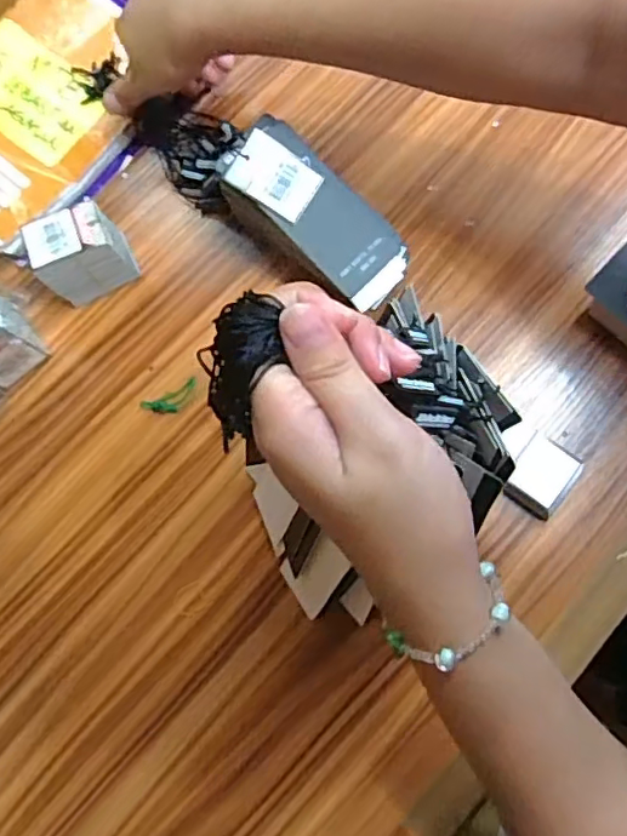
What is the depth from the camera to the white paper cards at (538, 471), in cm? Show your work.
Edges: (504, 435), (574, 485)
Real size across the view ≈ 5.3 cm
Size in pixels = √((574 - 504)² + (485 - 435)²) = 86 px
Focal length ≈ 670 px
Distance = focal length × real size / size in pixels = 670 × 5.3 / 86 = 41.3 cm
